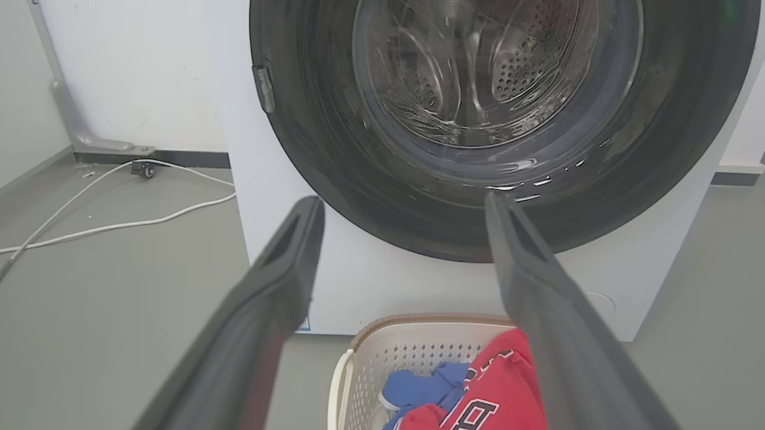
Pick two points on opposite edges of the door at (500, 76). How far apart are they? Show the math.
Physical size ≈ 49.5 cm
Opposite edges: (253, 76), (744, 76)
Size in the image = 744 - 253 = 491 px
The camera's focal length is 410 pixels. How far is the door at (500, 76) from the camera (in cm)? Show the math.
Distance from the camera = focal length × physical size / size in the image = 410 × 49.5 / 491 = 41.3 cm
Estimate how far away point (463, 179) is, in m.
0.519
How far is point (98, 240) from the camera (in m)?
0.902
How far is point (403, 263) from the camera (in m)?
0.588
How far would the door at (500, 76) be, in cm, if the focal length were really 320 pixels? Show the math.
Distance from the camera = focal length × physical size / size in the image = 320 × 49.5 / 491 = 32.3 cm
